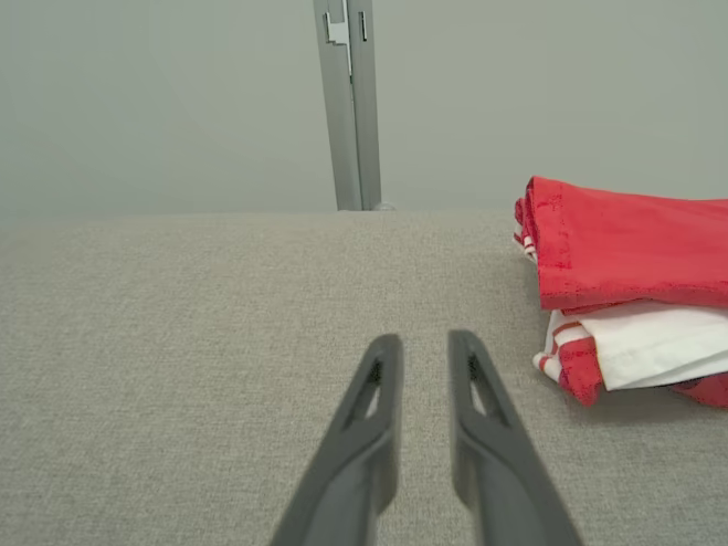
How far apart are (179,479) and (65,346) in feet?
0.439

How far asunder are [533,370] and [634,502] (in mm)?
83

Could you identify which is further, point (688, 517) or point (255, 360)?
point (255, 360)

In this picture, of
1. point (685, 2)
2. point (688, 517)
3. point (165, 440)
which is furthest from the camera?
point (685, 2)

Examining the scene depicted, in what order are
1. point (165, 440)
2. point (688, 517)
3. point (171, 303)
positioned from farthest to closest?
point (171, 303) → point (165, 440) → point (688, 517)

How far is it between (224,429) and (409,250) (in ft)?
0.666

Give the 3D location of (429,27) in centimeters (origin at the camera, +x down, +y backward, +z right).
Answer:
(-31.4, -70.2, 8.5)

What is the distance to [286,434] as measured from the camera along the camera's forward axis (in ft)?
0.822

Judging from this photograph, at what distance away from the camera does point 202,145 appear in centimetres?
78.6

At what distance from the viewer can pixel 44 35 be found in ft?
2.411

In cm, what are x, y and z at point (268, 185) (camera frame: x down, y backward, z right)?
(-12.7, -80.7, -13.6)

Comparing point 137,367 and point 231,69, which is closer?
point 137,367

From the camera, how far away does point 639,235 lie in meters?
0.280

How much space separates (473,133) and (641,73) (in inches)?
9.13

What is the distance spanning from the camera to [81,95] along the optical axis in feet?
2.520

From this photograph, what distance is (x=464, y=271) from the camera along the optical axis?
0.372 m

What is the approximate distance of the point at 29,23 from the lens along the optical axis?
0.729 meters

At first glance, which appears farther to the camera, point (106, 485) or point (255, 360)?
point (255, 360)

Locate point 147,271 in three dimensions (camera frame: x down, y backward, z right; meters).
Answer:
(-0.001, -0.397, -0.153)

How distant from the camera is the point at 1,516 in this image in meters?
0.227

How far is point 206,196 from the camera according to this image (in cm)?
82.0

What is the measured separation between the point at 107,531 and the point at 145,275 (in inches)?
8.14

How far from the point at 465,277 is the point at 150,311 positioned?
0.665 ft
